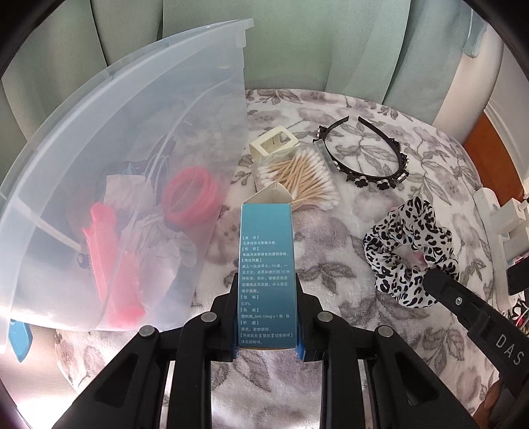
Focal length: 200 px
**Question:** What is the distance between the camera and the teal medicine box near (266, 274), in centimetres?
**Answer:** 8.6

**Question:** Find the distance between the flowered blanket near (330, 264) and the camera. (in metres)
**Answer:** 0.170

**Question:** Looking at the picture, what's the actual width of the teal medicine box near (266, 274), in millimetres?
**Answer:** 25

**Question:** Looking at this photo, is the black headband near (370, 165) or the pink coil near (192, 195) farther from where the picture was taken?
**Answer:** black headband

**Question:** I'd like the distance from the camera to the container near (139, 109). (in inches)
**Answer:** 2.2

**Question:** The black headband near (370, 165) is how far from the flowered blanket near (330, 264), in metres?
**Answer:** 0.141

